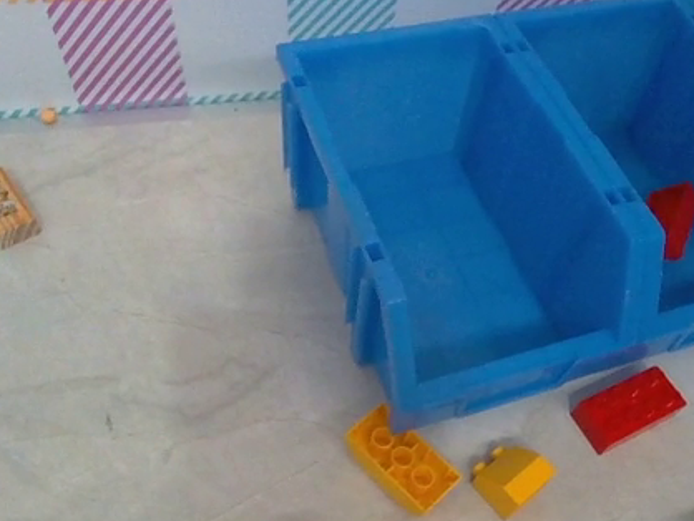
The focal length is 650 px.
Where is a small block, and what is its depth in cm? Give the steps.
Pixel: (643, 400)
Opposite edges: (583, 431), (672, 385)
Size in the image = √((672 − 583)² + (431 − 385)²) = 100 px
Actual size ≈ 6.5 cm
Depth = focal length × actual size ÷ size in the image = 650 × 6.5 ÷ 100 = 42.2 cm
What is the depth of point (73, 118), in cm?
53.4
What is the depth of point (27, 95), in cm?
51.8
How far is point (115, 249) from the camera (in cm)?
45.3
